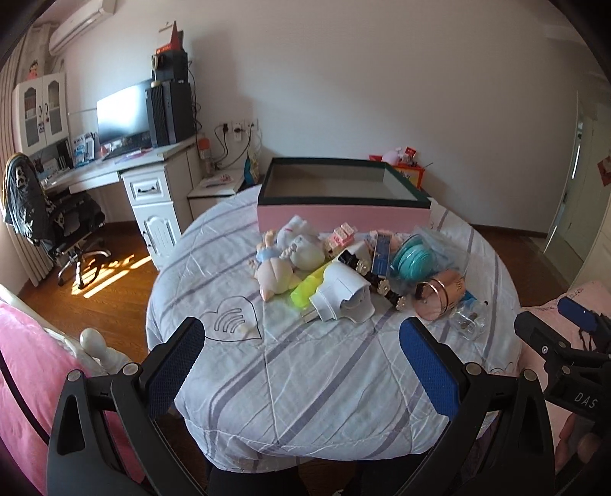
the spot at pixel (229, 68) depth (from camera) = 1090 millimetres
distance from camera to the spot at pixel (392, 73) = 1106 millimetres
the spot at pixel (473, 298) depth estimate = 231 millimetres
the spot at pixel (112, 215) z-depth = 1694 millimetres
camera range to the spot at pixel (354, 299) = 235 millimetres
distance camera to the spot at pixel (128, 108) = 1027 millimetres
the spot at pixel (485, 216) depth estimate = 1679 millimetres
